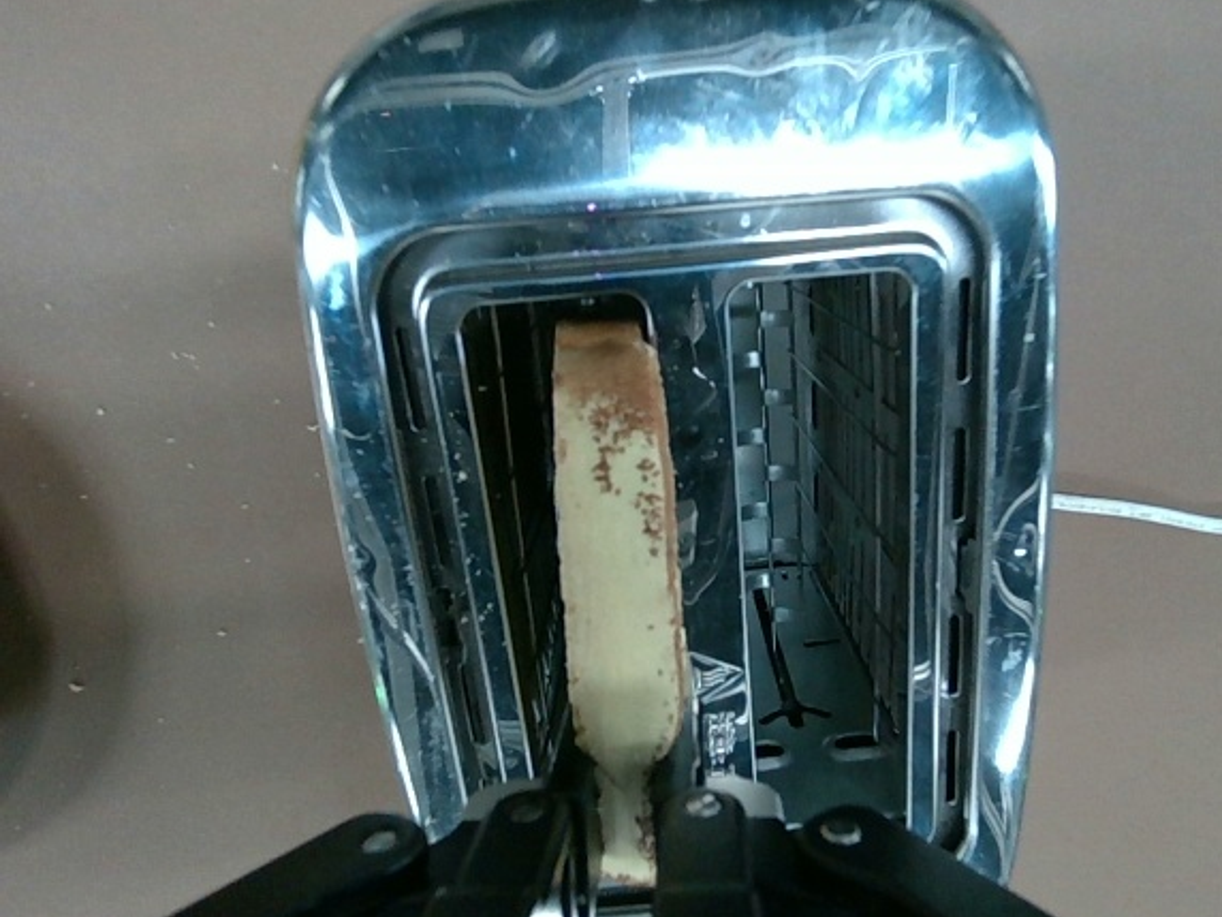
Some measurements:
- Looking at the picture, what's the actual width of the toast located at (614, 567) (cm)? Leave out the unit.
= 1.9
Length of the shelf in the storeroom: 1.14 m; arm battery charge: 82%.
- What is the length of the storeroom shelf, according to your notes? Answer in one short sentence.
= The storeroom shelf is 1.14 m long.
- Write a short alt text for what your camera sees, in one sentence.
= A robot gripper holds a slice of bread at a shiny metal toaster, seen from above.
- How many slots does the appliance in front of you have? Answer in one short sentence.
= It has two slots.
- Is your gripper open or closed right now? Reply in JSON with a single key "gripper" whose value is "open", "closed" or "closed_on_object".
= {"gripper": "closed_on_object"}
